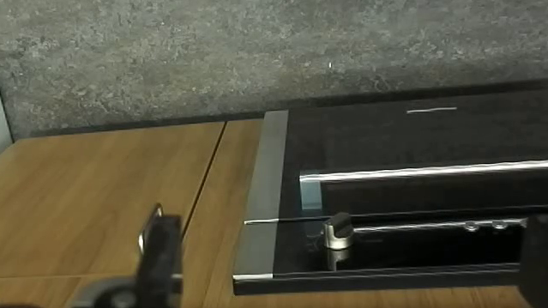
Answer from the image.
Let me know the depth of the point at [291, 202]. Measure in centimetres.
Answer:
About 86.0cm.
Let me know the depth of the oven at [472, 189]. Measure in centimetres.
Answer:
About 81.6cm.
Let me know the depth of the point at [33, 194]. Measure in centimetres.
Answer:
About 107.3cm.
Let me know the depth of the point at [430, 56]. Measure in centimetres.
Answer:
About 135.7cm.
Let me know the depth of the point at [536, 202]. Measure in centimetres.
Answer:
About 79.9cm.
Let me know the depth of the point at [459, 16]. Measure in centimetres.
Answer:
About 131.8cm.
